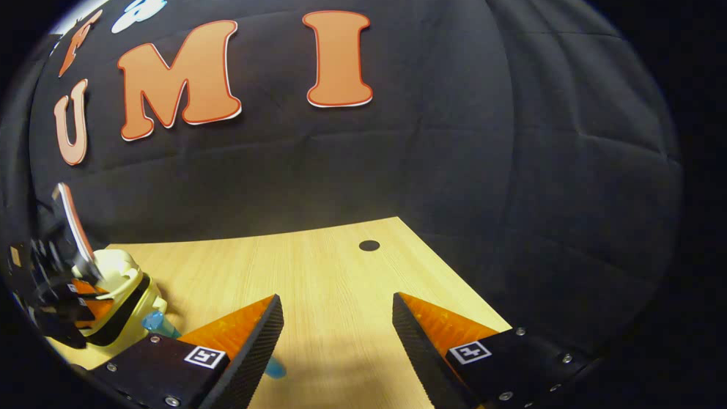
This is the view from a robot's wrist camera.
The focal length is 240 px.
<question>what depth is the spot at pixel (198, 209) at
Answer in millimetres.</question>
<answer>Around 547 mm</answer>
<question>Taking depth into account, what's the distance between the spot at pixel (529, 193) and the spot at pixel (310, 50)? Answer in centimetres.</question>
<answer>Around 68.4 cm</answer>
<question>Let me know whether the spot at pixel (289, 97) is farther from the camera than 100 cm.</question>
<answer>No</answer>
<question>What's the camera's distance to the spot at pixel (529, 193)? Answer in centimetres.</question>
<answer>Around 51.9 cm</answer>
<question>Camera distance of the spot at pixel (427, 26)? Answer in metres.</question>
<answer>Around 0.480 m</answer>
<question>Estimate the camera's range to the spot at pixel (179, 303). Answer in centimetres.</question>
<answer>Around 34.8 cm</answer>
